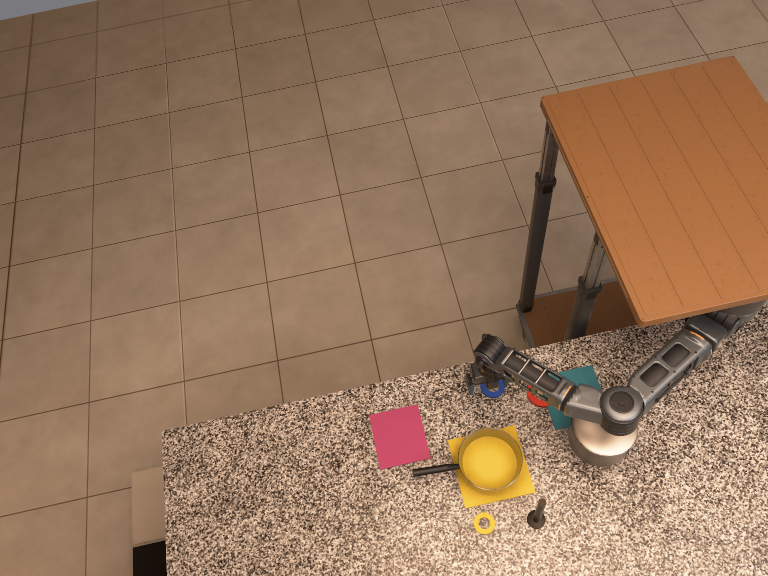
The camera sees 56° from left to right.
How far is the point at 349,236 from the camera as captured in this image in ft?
11.380

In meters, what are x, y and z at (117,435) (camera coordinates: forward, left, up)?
(3.039, 1.130, -0.625)

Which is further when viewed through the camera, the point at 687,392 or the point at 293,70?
the point at 293,70

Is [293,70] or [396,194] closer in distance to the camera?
[396,194]

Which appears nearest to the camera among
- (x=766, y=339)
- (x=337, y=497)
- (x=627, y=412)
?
(x=627, y=412)

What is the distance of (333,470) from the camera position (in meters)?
2.078

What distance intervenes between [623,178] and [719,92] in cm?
42.3

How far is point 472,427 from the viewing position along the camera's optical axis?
82.97 inches

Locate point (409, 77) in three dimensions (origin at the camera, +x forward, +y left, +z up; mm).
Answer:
(3998, -142, 1174)

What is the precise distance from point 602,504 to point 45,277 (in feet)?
9.205

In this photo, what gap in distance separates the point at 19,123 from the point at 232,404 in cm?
227.0

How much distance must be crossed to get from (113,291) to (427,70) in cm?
205.6

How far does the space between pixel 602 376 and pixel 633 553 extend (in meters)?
0.508

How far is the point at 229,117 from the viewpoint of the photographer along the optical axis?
12.997 feet

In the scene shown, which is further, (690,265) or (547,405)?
(547,405)

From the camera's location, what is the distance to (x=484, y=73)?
3.961 meters

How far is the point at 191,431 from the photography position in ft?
7.153

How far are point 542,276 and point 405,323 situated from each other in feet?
2.170

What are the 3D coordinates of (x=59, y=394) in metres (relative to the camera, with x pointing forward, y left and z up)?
(3.165, 1.433, -0.470)

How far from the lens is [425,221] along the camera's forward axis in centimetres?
347.4

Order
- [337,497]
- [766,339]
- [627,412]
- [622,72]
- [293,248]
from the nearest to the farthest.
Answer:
[627,412] → [337,497] → [766,339] → [293,248] → [622,72]

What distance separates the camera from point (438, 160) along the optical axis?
3667mm

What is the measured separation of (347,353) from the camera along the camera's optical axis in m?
3.142
